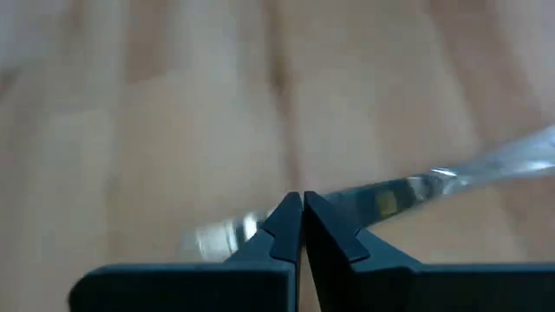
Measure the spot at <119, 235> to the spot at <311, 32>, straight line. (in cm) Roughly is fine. 14 centimeters
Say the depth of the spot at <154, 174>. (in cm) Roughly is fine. 14 centimeters
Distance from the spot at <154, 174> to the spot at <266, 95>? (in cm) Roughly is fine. 7 centimeters
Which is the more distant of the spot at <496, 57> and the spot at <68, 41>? The spot at <68, 41>
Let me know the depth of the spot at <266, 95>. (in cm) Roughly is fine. 14 centimeters
